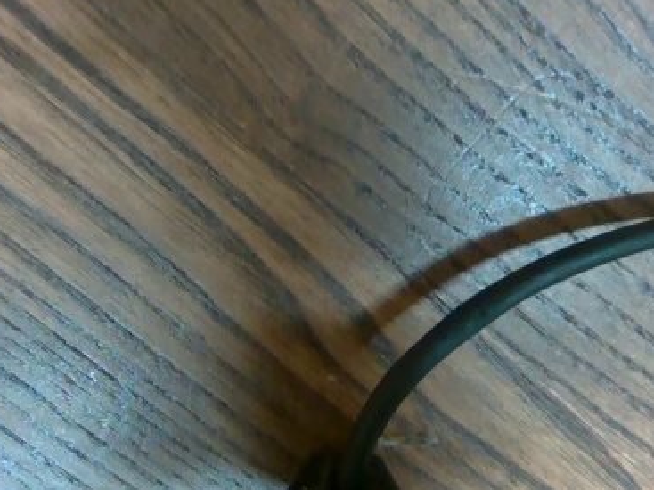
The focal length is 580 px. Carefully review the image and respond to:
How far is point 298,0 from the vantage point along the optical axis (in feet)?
0.27

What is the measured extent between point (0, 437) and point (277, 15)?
0.255 ft

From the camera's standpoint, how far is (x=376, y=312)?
0.09 meters

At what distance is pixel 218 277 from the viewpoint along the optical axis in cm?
8.8

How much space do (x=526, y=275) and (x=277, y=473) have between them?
0.05 metres

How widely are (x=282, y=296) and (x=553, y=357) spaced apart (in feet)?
0.15

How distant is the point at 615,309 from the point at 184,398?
2.79 inches

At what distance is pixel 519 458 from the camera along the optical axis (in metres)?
0.10

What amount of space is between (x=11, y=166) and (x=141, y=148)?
1.9 cm

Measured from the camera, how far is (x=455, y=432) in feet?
0.31

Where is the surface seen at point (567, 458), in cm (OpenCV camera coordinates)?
(4.1, 3.7, 9.6)

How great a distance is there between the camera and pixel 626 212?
8.9 cm

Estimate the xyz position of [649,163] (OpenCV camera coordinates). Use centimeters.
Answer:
(5.0, -1.3, 8.7)

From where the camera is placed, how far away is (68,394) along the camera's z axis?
9.1 centimetres

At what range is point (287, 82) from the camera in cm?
8.4

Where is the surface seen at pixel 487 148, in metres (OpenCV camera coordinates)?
(0.024, -0.014, 0.086)

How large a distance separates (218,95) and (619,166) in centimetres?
6.1

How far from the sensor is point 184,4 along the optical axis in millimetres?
81
